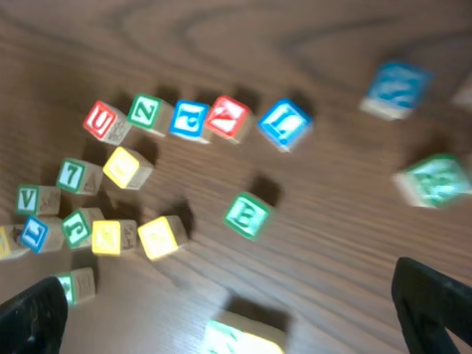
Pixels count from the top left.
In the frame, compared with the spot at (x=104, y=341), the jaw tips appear higher.
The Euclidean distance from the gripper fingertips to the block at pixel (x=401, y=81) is 8.9 inches.
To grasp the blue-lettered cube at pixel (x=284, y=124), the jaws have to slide right.
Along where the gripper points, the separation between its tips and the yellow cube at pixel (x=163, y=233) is 6.6 inches.
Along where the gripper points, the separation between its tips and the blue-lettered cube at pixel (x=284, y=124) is 7.2 inches.
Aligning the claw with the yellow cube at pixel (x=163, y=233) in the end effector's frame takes 2.0 inches to the left and 3.6 inches down.
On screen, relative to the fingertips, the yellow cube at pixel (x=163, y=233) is higher.
